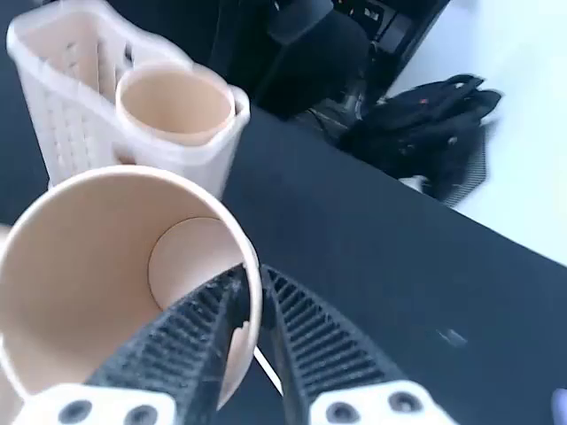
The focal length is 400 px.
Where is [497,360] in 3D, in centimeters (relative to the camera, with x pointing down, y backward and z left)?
(15.3, -39.9, -21.7)

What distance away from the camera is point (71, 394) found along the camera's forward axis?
0.075 m

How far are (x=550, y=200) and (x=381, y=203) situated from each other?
0.709m

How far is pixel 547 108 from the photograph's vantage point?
3.113 ft

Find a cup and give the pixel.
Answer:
(89,265)

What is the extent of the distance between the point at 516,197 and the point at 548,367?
0.700 m

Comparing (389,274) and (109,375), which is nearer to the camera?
(109,375)

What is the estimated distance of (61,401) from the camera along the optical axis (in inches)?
2.88

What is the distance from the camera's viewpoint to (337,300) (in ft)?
1.242

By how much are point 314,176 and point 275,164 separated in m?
0.046

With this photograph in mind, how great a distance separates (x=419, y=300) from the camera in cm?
40.5

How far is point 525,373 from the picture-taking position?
1.318 ft

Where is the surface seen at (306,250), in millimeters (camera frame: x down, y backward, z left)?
(43, -396, -28)

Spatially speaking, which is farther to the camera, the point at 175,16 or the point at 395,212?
the point at 175,16

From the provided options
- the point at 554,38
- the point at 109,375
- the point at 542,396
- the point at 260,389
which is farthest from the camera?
the point at 554,38

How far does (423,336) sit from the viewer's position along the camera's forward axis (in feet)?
1.269

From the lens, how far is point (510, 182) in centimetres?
102.6

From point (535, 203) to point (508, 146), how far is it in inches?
6.34
